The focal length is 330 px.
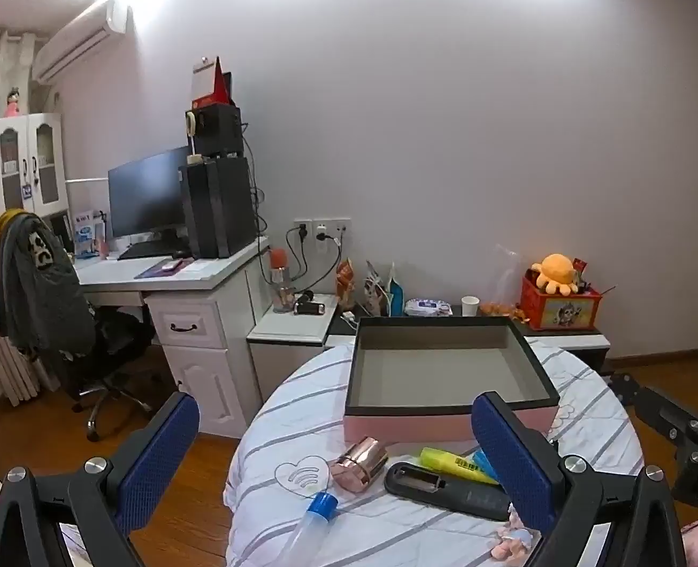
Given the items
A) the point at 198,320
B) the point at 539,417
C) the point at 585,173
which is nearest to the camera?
the point at 539,417

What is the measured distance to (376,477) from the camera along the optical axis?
0.325 m

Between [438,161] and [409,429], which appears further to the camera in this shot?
[438,161]

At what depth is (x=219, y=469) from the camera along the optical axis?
3.465 feet

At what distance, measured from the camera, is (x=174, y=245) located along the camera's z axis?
4.275ft

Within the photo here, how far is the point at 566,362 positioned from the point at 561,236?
100.3 centimetres

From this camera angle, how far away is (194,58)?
118.2cm

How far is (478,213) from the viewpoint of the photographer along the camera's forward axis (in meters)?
1.277

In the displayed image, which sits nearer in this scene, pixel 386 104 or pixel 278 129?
pixel 386 104

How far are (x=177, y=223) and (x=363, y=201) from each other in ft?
2.684

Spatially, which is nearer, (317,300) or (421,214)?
(421,214)

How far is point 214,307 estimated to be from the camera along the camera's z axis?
988mm

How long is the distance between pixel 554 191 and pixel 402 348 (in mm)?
1131

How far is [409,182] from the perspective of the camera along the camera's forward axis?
128.4 centimetres

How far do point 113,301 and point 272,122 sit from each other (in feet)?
3.232

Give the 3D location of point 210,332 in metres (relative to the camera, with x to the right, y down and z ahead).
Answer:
(-0.459, 0.160, 1.019)

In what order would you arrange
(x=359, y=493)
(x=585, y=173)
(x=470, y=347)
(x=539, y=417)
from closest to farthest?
(x=359, y=493)
(x=539, y=417)
(x=470, y=347)
(x=585, y=173)

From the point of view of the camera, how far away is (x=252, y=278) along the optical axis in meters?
1.270

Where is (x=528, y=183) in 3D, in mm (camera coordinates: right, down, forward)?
(760, -428, 1199)

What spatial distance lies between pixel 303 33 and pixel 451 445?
1517 millimetres

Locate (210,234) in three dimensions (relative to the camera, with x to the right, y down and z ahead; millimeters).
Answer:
(-501, -185, 1118)

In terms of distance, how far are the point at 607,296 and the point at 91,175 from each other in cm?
292.8

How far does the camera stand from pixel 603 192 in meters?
1.141
